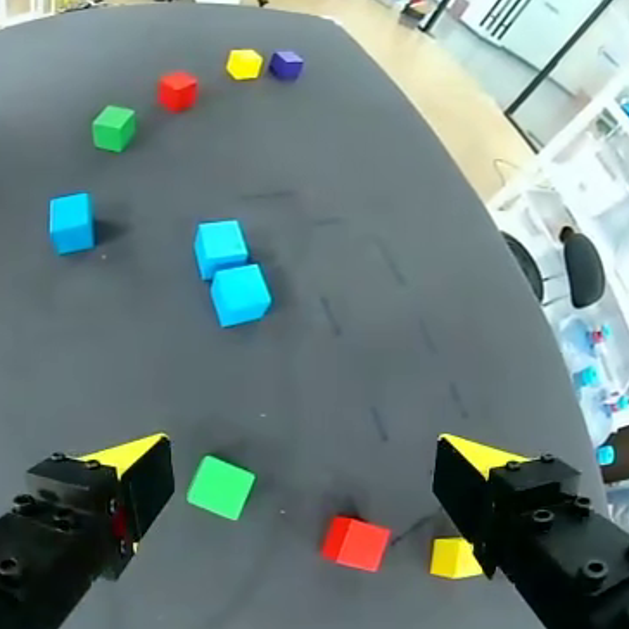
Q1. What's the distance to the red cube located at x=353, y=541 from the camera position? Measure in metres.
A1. 0.190 metres

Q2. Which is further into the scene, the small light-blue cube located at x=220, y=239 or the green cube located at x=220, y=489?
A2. the small light-blue cube

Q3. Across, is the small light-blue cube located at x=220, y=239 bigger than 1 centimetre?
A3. yep

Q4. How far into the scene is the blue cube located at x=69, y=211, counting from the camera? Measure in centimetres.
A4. 20.7 centimetres

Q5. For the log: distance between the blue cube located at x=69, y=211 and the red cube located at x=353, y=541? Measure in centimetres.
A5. 28.7 centimetres

